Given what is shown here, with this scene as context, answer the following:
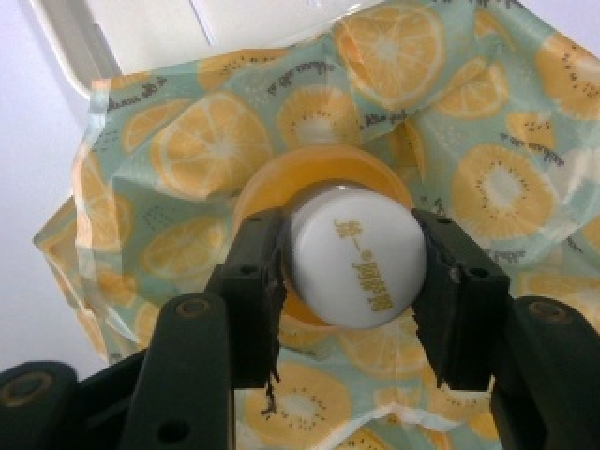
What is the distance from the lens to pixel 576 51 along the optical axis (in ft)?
0.573

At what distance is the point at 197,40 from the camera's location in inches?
9.19

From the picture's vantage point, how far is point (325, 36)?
18.7cm

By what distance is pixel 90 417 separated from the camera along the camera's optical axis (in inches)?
2.49

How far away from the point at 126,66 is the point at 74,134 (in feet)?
0.160

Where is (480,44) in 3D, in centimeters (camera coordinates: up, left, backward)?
(8.6, -8.6, -19.0)

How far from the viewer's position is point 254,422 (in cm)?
18.2

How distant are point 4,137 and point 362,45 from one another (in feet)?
0.664

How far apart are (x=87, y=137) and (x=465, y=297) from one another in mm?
162

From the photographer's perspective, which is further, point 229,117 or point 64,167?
point 64,167

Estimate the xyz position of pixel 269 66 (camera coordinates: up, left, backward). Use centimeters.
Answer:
(6.7, 1.3, -17.3)

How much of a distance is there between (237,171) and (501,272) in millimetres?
108

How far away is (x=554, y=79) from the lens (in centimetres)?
18.5

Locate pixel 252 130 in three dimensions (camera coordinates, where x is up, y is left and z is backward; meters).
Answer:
(0.039, 0.019, -0.167)

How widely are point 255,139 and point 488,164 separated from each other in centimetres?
11.1

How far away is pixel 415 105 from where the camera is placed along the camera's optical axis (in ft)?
0.626

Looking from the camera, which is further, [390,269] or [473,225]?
[473,225]

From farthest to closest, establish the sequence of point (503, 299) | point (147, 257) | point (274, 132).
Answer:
point (147, 257) > point (274, 132) > point (503, 299)

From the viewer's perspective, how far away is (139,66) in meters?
0.232

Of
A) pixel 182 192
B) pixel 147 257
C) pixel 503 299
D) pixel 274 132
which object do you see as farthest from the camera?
pixel 147 257

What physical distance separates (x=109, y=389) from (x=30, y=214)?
21.1cm

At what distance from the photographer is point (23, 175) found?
23.2cm

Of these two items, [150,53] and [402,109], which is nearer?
[402,109]
